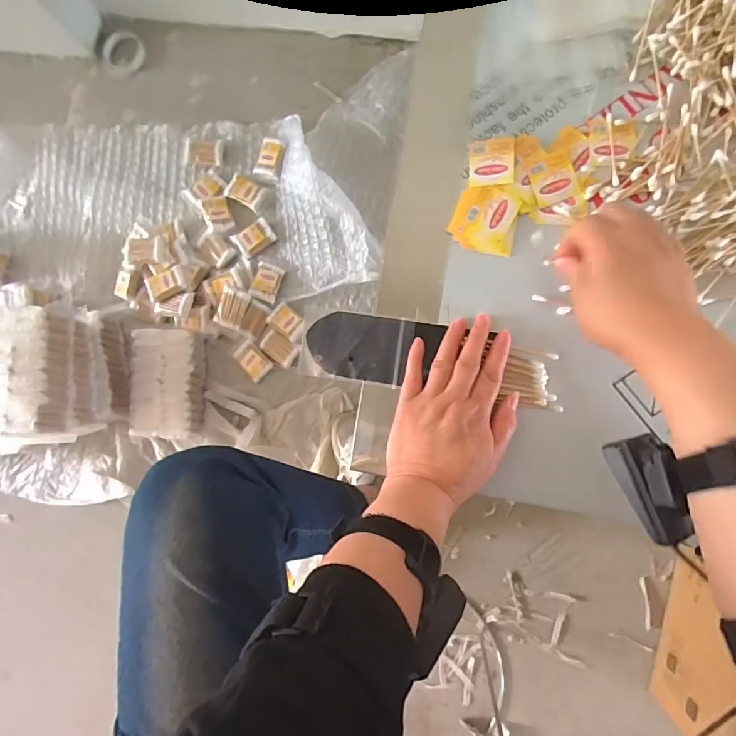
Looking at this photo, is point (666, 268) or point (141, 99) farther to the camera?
point (141, 99)

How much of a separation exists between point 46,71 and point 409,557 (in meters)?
1.273

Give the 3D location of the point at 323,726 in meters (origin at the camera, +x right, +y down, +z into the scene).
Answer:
(-0.018, 0.146, 0.185)

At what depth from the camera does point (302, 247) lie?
88.8 cm

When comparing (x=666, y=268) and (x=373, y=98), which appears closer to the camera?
(x=666, y=268)

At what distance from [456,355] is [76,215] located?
3.056 ft

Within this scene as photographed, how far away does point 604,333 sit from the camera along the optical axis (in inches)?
12.51

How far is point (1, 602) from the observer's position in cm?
100.7

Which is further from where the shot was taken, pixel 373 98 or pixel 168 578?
pixel 373 98

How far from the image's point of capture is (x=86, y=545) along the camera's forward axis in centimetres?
99.6

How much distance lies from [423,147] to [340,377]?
0.763 ft

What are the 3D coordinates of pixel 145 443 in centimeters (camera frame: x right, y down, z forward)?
(-43.6, 14.8, 89.1)

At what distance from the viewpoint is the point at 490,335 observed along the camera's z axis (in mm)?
406

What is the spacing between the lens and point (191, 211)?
93.3 cm

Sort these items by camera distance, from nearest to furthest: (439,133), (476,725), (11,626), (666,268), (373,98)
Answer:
(666,268)
(439,133)
(476,725)
(373,98)
(11,626)

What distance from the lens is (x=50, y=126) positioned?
0.962m

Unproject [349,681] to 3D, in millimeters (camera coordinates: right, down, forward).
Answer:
(-8, 136, 197)

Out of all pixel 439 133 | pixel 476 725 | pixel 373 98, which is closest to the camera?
pixel 439 133

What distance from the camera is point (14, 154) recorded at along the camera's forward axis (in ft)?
3.138

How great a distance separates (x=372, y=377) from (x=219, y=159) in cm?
73.4

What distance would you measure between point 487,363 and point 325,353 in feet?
0.488

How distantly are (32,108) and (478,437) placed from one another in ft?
4.016

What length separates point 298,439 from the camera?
2.826 feet
